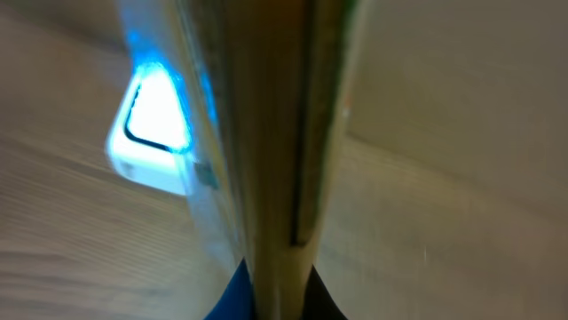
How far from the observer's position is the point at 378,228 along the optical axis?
13.93 inches

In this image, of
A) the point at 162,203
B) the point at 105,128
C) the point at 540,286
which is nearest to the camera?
the point at 162,203

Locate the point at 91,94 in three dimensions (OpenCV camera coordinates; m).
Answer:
(-0.233, -0.079, 0.351)

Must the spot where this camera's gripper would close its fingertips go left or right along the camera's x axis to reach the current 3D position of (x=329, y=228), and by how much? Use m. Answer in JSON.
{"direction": "right", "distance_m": 0.057}

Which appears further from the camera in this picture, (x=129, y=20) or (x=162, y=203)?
(x=129, y=20)

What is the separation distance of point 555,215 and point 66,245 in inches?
24.42

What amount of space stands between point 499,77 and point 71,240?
0.563 m

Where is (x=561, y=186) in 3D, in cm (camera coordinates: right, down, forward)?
(39.9, 3.9, 40.7)

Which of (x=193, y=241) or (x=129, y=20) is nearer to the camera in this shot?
(x=193, y=241)

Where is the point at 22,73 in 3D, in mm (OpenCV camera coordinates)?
(-313, -103, 345)

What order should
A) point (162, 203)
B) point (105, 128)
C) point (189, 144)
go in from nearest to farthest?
point (189, 144)
point (162, 203)
point (105, 128)

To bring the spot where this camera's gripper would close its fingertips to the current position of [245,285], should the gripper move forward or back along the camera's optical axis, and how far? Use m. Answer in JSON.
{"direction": "back", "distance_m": 0.028}

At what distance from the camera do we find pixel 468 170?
399mm

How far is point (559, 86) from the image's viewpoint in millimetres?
392

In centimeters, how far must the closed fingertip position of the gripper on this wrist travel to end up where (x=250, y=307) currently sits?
3.6

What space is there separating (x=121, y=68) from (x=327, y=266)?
35.9 cm

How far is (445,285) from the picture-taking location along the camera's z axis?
340 millimetres

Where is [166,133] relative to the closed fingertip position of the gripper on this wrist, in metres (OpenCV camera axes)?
(-0.110, -0.059, 0.181)

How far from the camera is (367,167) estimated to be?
1.270 ft

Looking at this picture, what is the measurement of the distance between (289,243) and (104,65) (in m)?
0.329

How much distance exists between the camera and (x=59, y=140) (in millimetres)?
320

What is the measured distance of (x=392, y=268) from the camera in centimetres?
33.6

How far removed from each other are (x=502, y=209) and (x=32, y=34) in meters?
0.678

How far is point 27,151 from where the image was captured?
0.309 metres

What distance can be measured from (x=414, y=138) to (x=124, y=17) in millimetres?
424

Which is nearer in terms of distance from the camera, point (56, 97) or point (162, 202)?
point (162, 202)

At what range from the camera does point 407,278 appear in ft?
1.097
